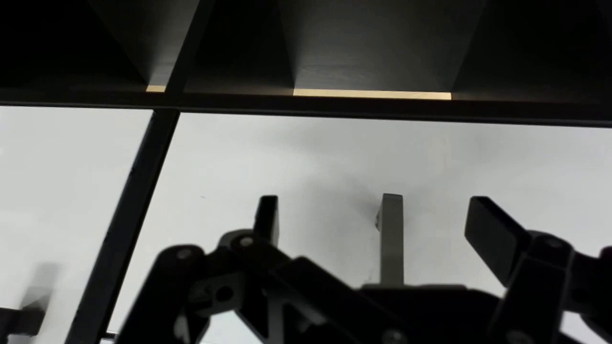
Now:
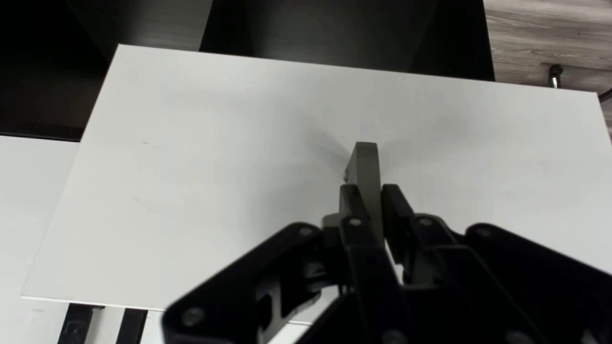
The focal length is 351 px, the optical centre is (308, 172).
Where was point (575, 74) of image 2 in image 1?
out of view
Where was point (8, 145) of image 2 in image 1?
out of view
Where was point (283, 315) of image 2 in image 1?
on the gripper
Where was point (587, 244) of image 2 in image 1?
out of view
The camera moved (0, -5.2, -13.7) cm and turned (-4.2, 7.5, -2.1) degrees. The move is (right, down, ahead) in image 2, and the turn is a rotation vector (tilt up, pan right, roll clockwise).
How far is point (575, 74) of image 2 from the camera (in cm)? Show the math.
Match in image 1: out of view, so can't triangulate
Depth by eye: about 206.3 cm
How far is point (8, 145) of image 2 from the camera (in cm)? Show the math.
Match in image 1: out of view, so can't triangulate
Depth by eye: about 39.6 cm
